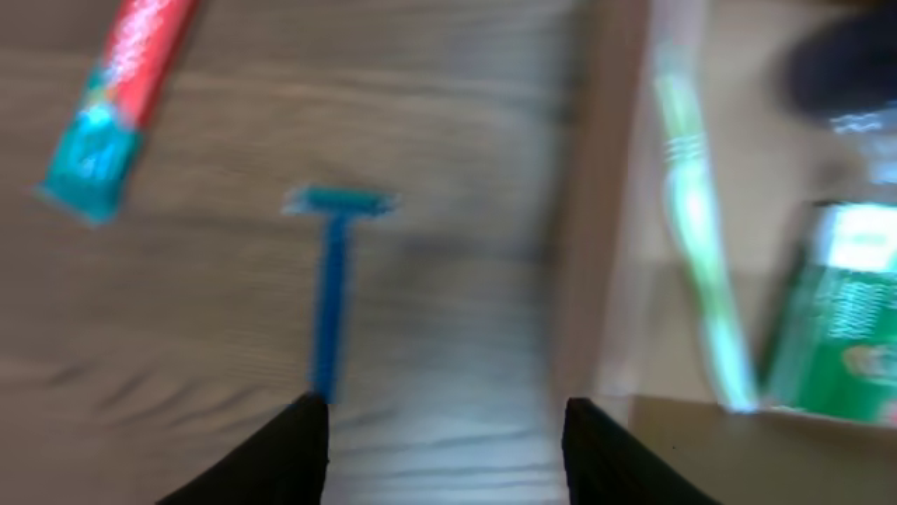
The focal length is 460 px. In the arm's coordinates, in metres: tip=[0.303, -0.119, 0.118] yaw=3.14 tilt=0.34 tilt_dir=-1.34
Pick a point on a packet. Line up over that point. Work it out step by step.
Packet: pixel (841, 316)
Spot straight below the gripper: (469, 290)
Offset right in the image ~ 0.148 m
Offset up in the image ~ 0.000 m
Image right, in the arm's axes = (cos(yaw), sin(yaw)) = (cos(3.14), sin(3.14)) = (-1.000, 0.002)
Image up, in the arm's axes = (-sin(yaw), cos(yaw)) = (-0.002, -1.000)
Move = offset right * image right + offset up * image up = 0.148 * (-1.000, 0.002) + 0.000 * (-0.002, -1.000) = (-0.148, 0.000) m
Goal = tip + move = (0.303, -0.119) + (-0.148, 0.000) = (0.155, -0.119) m
Length of the move = sqrt((-0.148)**2 + 0.000**2) = 0.148 m
Lined up to begin with (within 0.02 m)? 0.148 >= 0.02, so no
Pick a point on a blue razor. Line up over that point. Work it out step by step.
Blue razor: pixel (332, 286)
Spot straight below the gripper: (469, 290)
Offset right in the image ~ -0.068 m
Offset up in the image ~ 0.000 m
Image right, in the arm's axes = (cos(yaw), sin(yaw)) = (cos(3.14), sin(3.14)) = (-1.000, 0.002)
Image up, in the arm's axes = (-sin(yaw), cos(yaw)) = (-0.002, -1.000)
Move = offset right * image right + offset up * image up = -0.068 * (-1.000, 0.002) + 0.000 * (-0.002, -1.000) = (0.068, 0.000) m
Goal = tip + move = (0.303, -0.119) + (0.068, 0.000) = (0.371, -0.119) m
Length of the move = sqrt(0.068**2 + 0.000**2) = 0.068 m
Lined up to begin with (within 0.02 m)? 0.068 >= 0.02, so no
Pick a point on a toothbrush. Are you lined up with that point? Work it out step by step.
Toothbrush: pixel (697, 232)
Spot straight below the gripper: (469, 290)
Offset right in the image ~ 0.102 m
Offset up in the image ~ 0.030 m
Image right, in the arm's axes = (cos(yaw), sin(yaw)) = (cos(3.14), sin(3.14)) = (-1.000, 0.002)
Image up, in the arm's axes = (-sin(yaw), cos(yaw)) = (-0.002, -1.000)
Move = offset right * image right + offset up * image up = 0.102 * (-1.000, 0.002) + 0.030 * (-0.002, -1.000) = (-0.102, -0.030) m
Goal = tip + move = (0.303, -0.119) + (-0.102, -0.030) = (0.201, -0.149) m
Length of the move = sqrt((-0.102)**2 + (-0.030)**2) = 0.106 m
Lined up (within 0.02 m)? 0.106 >= 0.02, so no
